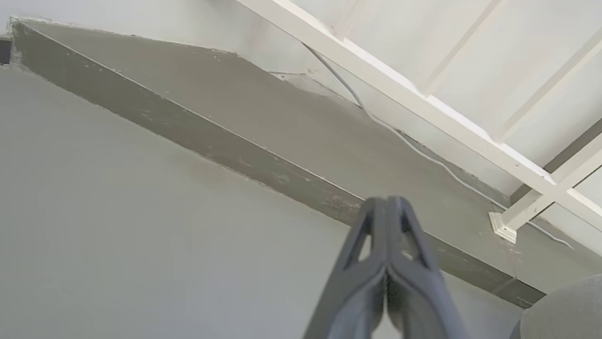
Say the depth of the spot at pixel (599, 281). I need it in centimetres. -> about 57 cm
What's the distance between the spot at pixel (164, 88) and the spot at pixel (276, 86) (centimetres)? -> about 25 cm
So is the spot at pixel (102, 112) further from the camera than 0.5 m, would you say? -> yes
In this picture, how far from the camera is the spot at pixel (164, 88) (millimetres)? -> about 704 mm
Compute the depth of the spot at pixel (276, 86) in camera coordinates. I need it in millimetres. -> about 881 mm
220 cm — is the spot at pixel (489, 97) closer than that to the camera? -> yes
